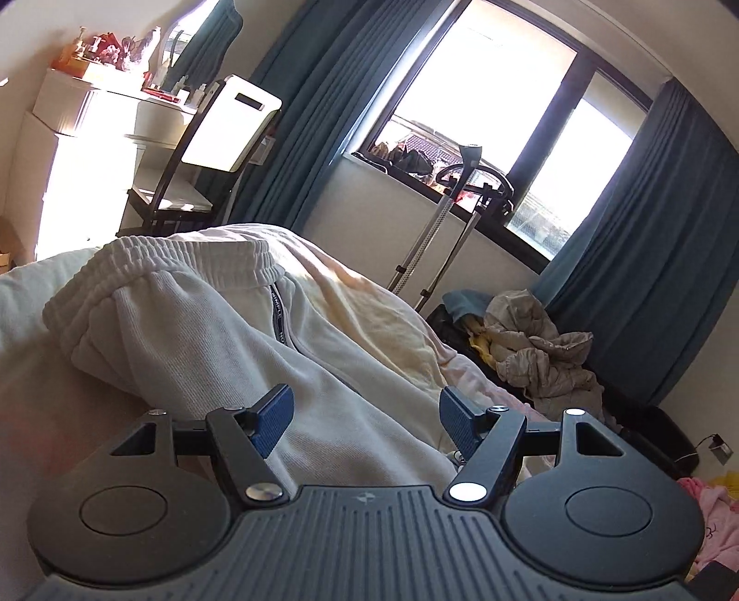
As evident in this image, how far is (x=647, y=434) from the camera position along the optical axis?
139.8 cm

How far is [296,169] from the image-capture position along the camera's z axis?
5.286 ft

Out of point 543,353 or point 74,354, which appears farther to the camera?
point 543,353

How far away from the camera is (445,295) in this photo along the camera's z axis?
5.015ft

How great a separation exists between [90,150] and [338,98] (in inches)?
47.34

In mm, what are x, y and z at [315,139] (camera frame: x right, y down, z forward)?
(-248, -835, 1555)

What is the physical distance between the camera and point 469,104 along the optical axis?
1.622 meters

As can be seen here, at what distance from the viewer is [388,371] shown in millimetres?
355

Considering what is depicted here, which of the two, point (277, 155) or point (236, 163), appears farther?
point (277, 155)

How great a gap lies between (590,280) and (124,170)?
2001 millimetres

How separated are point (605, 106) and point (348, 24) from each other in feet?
4.967

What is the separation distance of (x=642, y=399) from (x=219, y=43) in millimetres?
2990

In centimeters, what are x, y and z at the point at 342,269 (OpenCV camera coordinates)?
(-3.7, -6.3, 54.0)

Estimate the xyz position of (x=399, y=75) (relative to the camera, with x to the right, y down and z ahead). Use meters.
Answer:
(0.181, -1.241, 1.529)

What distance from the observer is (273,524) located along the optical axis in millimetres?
50

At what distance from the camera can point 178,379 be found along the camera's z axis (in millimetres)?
140

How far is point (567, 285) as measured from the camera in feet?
4.832

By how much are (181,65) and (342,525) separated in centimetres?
188.4

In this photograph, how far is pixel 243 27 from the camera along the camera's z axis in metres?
1.183

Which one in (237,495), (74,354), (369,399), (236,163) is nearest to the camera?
(237,495)

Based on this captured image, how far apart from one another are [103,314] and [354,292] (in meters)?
0.391

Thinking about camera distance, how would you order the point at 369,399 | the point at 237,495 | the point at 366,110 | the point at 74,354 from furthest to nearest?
the point at 366,110, the point at 369,399, the point at 74,354, the point at 237,495

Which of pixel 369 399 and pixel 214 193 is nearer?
pixel 369 399
